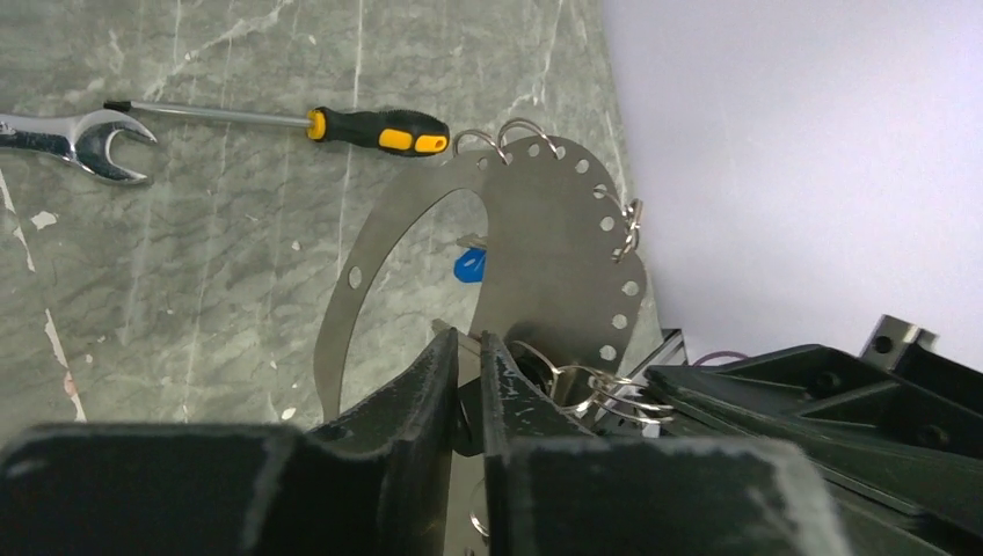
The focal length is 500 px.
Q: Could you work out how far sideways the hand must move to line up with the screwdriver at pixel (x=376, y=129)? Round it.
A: 7 cm to the left
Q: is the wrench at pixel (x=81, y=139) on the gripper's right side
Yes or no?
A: no
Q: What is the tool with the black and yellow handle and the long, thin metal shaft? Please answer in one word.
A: Screwdriver
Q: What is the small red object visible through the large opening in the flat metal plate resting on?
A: The small object visible through the opening is blue, not red, and it is resting on the grey marble-patterned surface.
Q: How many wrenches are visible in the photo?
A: There is one wrench visible in the photo.
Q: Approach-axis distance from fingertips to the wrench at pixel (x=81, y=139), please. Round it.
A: 10 cm
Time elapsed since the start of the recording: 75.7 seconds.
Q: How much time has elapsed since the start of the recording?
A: The time elapsed since the start of the recording is 75.7 seconds.
